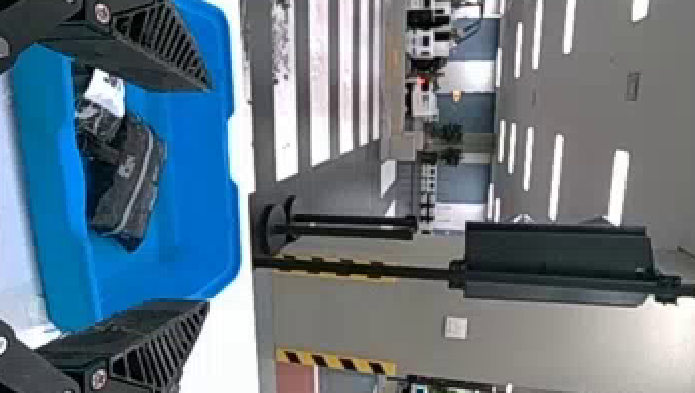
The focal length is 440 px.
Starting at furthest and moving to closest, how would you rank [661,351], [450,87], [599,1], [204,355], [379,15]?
[450,87] → [379,15] → [599,1] → [661,351] → [204,355]

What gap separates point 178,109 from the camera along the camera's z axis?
0.515 m

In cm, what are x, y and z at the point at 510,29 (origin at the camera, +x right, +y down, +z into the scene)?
(356.9, -366.8, 938.8)

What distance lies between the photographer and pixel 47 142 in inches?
12.80

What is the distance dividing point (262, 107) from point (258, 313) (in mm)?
1230

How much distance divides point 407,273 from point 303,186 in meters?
1.714

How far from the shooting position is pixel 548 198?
666.6 centimetres

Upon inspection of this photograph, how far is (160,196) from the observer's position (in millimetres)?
524

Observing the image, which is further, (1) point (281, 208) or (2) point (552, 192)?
(2) point (552, 192)

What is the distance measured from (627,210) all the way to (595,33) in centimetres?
232.8

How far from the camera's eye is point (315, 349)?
282.4cm

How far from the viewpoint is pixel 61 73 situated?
31.0 centimetres

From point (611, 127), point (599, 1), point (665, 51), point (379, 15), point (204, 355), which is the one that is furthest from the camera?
point (379, 15)

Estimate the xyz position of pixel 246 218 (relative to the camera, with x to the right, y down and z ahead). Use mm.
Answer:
(-169, 37, 741)

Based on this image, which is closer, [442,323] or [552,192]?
[442,323]

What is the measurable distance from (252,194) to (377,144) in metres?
4.241

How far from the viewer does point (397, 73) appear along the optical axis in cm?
744.4

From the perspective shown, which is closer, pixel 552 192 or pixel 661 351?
pixel 661 351

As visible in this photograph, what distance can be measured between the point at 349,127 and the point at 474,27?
23.515 ft

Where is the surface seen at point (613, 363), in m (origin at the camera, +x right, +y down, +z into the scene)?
(1.507, 0.950, 2.407)

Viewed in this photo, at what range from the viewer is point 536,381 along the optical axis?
2530mm

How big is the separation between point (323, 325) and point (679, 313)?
6.626 feet

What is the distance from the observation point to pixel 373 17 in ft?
18.708
